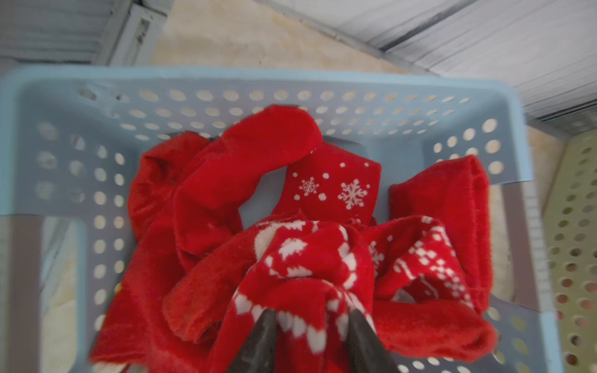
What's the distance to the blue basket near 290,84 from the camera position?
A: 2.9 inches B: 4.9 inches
B
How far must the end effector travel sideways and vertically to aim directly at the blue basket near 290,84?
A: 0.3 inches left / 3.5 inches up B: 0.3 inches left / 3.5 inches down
A
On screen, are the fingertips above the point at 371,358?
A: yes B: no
A
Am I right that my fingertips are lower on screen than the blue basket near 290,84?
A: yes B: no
A
